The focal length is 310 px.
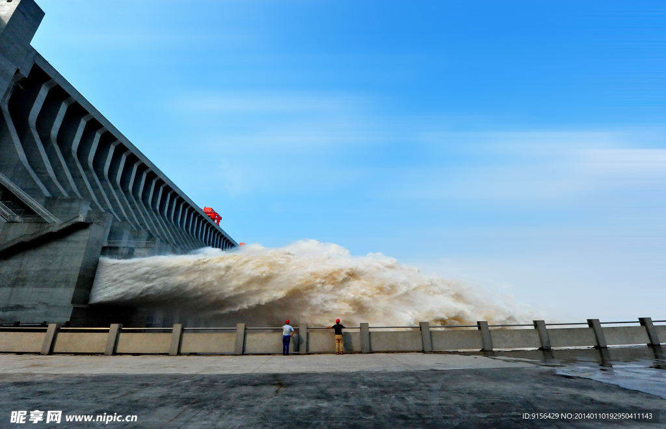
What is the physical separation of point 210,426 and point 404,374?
4866 mm

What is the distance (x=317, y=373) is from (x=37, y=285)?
2169 centimetres

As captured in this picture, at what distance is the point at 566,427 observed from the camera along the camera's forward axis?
12.3 ft

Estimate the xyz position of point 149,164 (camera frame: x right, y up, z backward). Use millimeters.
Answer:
(-27690, 7623, -46531)

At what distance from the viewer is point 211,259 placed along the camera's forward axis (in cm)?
2211

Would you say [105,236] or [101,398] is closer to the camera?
[101,398]

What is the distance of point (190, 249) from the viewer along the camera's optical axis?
1901 inches

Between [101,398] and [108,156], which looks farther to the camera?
[108,156]

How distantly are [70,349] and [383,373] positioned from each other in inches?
541

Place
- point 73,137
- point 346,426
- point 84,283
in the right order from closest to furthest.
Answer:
point 346,426 < point 84,283 < point 73,137

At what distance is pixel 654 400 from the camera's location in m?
4.82

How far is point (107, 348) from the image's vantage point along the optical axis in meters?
12.9

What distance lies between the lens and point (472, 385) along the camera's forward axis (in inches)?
239

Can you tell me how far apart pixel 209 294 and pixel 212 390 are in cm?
1744

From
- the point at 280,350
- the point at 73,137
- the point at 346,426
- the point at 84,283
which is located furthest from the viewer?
the point at 73,137

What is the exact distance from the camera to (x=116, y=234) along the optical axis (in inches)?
1008

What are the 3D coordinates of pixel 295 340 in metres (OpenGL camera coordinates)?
(-1.64, -5.53, -13.52)

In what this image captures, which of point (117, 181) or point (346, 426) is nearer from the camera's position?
point (346, 426)

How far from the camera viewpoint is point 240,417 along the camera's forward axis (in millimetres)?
4246

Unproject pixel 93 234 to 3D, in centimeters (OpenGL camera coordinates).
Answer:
(-1628, -135, -2095)

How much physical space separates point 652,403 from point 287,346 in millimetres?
10854

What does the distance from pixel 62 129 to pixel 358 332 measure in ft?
134

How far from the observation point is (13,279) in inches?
773
